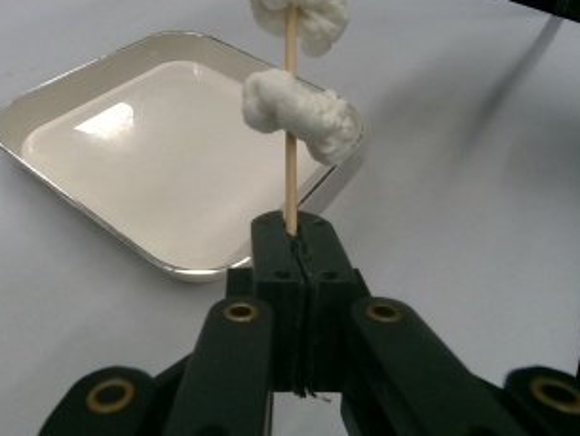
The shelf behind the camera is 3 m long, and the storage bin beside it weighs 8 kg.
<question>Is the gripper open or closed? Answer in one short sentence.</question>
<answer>The gripper is closed.</answer>
<question>How much distance separates the camera from point [483, 358]?</question>
<answer>6.8 in</answer>
<question>farther from camera: point [356, 37] or the tray at [78, 94]?</question>
<answer>point [356, 37]</answer>
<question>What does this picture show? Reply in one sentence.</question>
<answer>A black robotic gripper holds a thin stick with white, puffy pieces on it, near a shallow cream tray on a pale surface.</answer>
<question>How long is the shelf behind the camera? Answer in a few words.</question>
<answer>3 m long</answer>
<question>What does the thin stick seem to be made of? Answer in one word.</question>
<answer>Wood</answer>
<question>what is distance of point [558, 254] to the camera</question>
<answer>8.7 in</answer>
<question>Compute the norm of the vector from point [130, 305] to the tray at [78, 94].</question>
<answer>5.3 in</answer>
